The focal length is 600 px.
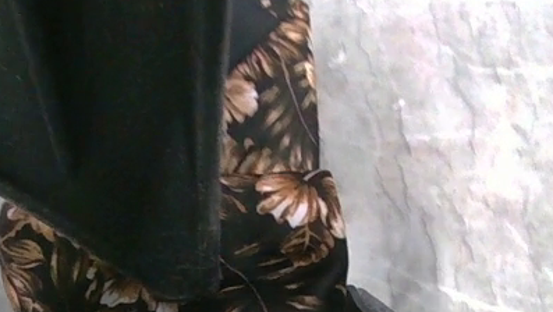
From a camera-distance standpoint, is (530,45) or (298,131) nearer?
(298,131)

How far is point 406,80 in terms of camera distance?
0.587 feet

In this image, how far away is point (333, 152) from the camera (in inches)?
6.70

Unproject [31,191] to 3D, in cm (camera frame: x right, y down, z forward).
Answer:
(-3.6, 0.5, 8.6)

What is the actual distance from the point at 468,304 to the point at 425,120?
0.053 metres

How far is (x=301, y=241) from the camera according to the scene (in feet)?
0.362

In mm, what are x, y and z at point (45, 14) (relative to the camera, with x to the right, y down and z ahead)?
(-27, -17, 71)

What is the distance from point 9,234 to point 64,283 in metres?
0.015

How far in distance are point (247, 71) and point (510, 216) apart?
3.29 inches

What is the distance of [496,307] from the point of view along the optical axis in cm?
16.3

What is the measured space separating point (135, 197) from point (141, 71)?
0.067 ft

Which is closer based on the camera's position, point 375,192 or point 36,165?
point 36,165

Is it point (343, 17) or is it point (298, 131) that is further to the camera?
point (343, 17)

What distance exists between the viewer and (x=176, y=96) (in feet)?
0.248

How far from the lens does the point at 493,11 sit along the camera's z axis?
18.9 cm

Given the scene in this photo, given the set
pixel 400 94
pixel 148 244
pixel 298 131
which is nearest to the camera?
pixel 148 244

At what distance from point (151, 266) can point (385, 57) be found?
11.0 centimetres

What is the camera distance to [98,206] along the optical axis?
8.8 centimetres

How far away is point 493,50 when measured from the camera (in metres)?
0.185

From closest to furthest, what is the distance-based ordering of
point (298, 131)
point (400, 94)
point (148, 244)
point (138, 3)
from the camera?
point (138, 3)
point (148, 244)
point (298, 131)
point (400, 94)

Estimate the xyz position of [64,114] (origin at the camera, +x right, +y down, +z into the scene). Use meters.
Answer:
(-0.028, -0.005, 0.080)

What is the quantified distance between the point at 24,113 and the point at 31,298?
40mm

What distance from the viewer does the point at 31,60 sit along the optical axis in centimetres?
7.4
